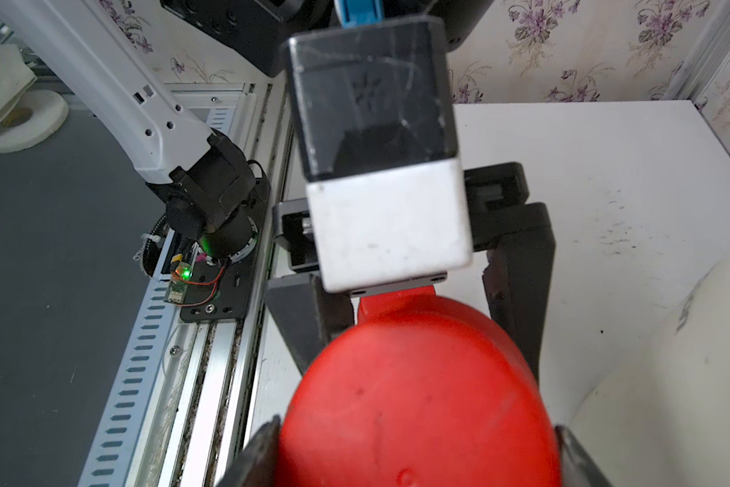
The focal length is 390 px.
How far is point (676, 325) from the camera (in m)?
0.223
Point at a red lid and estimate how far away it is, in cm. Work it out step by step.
Location: (416, 480)
Edges: (281, 435), (554, 435)
Span in pixels = 554 - 281 = 273 px
Physical span ≈ 5.9 cm
Depth = focal length · physical span / span in pixels = 390 · 5.9 / 273 = 8.4 cm
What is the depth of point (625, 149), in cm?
64.0
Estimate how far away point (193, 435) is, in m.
0.385
